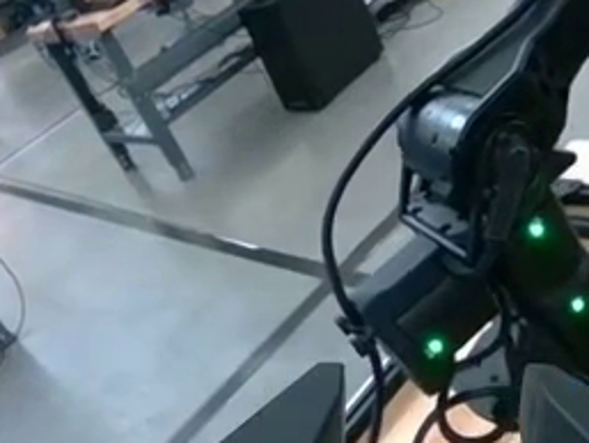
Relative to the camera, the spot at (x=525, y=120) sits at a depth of 366 mm.
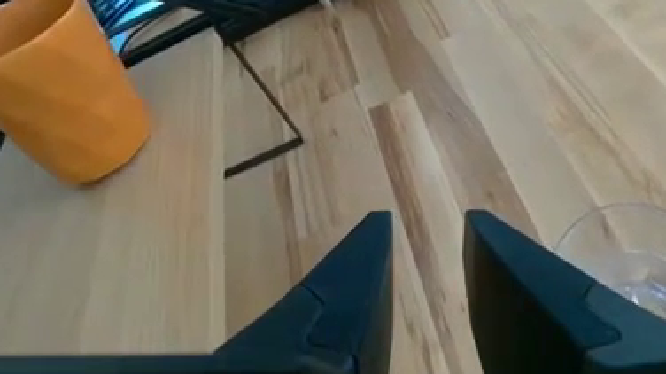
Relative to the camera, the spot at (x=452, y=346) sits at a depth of 372 mm.
